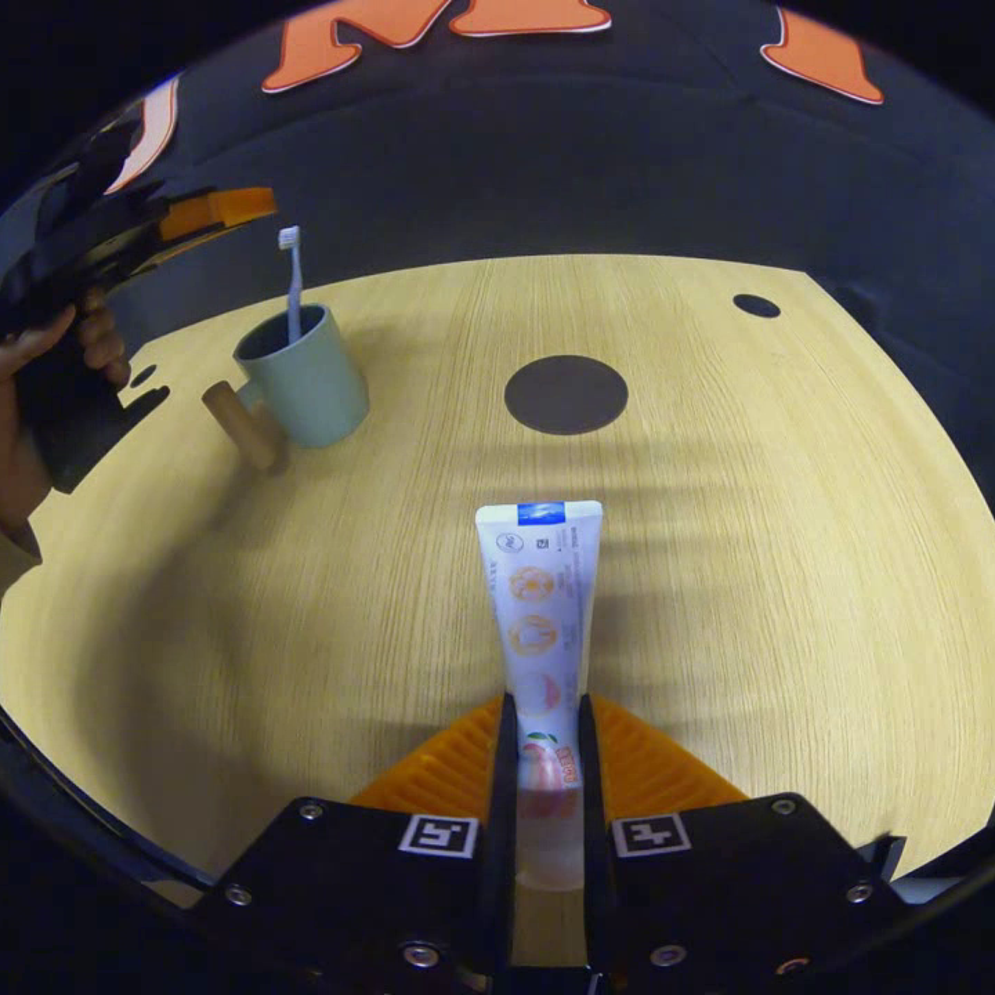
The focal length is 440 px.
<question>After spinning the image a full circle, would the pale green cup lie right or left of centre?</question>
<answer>Left</answer>
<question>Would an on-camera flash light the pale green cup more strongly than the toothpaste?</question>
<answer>No</answer>
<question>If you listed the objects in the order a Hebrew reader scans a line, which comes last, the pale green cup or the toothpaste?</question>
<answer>The pale green cup</answer>
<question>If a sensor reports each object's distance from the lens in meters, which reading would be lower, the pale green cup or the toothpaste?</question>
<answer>The toothpaste</answer>
